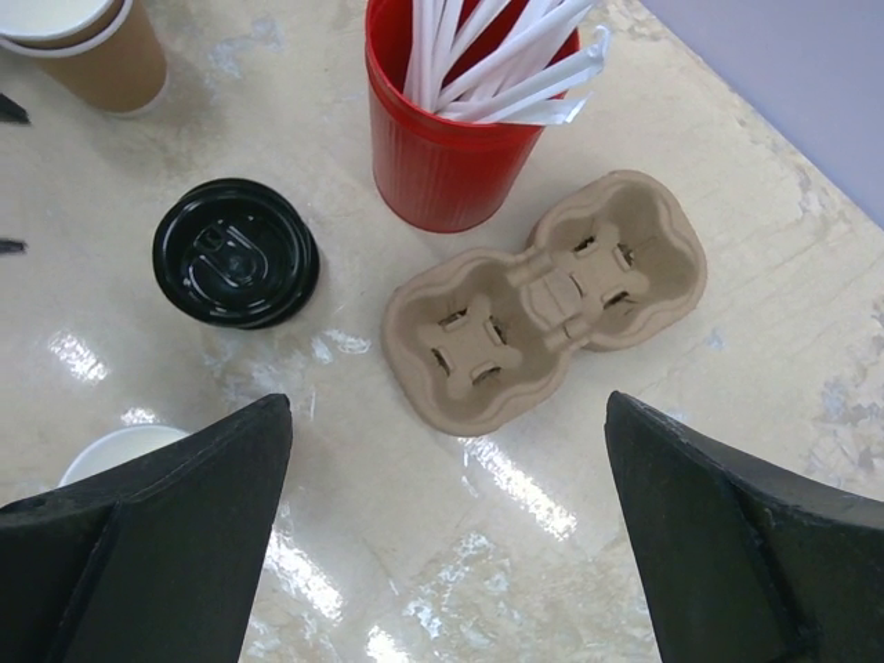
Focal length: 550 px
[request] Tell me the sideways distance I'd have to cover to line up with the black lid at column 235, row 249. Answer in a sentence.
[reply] The TCP must translate sideways to align with the black lid at column 235, row 249, by 13.7 cm to the left.
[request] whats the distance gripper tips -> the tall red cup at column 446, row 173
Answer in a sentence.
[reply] From the end effector fingertips to the tall red cup at column 446, row 173 it is 19.2 cm.
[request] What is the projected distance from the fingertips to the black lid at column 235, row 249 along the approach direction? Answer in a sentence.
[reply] The forward distance from the fingertips along the gripper's pointing direction to the black lid at column 235, row 249 is 18.3 cm.
